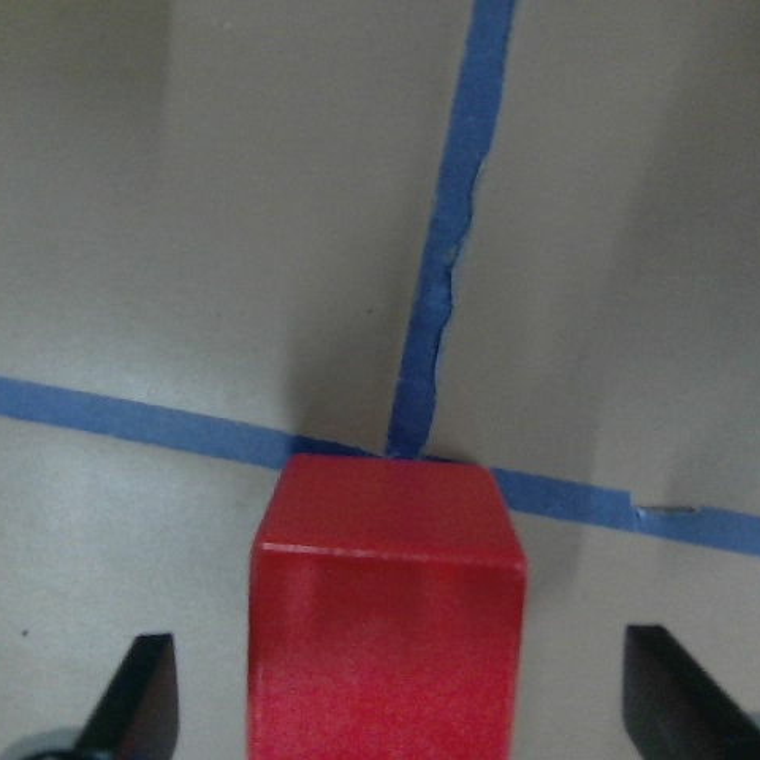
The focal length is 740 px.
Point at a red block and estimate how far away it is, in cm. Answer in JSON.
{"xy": [388, 581], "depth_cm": 12.9}
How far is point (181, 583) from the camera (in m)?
0.186
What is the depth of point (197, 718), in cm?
19.5
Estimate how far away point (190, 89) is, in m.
0.160
